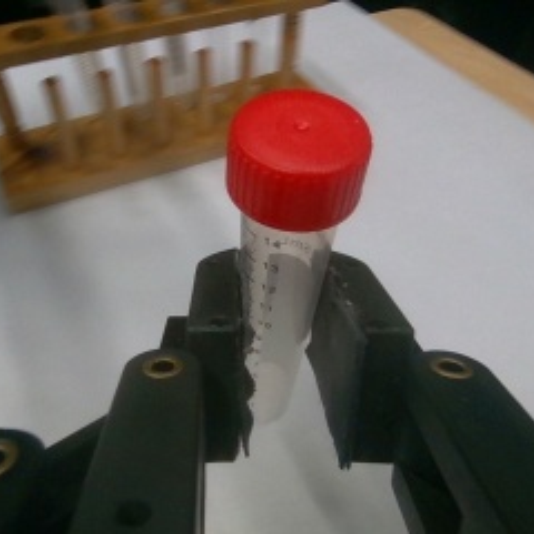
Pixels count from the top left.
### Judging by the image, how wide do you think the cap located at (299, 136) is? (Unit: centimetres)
I'd say 1.7 cm.

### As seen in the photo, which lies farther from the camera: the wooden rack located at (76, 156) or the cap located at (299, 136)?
The wooden rack is deeper.

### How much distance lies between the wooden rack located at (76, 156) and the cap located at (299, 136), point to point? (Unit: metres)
Close to 0.272 m.

